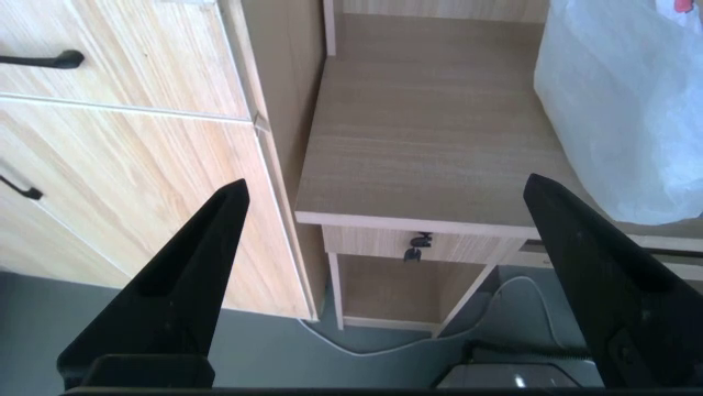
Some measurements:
Prompt: Could you estimate how far point (405, 206) is from the camera?
Response: That's 18.4 inches.

Prompt: Could you estimate how far point (235, 337) is from the camera?
Response: That's 42.2 inches.

Prompt: Could you estimate how far point (581, 32) is from the camera?
Response: That's 16.7 inches.

Prompt: Could you estimate how far point (534, 328) is from the camera?
Response: That's 42.7 inches.

Prompt: Could you estimate how far point (361, 309) is from the camera?
Response: That's 39.3 inches.

